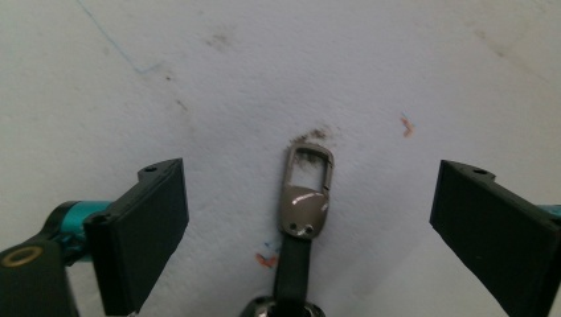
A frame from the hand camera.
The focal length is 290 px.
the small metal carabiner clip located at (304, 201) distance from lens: 12.3cm
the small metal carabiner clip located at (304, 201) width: 2.1cm
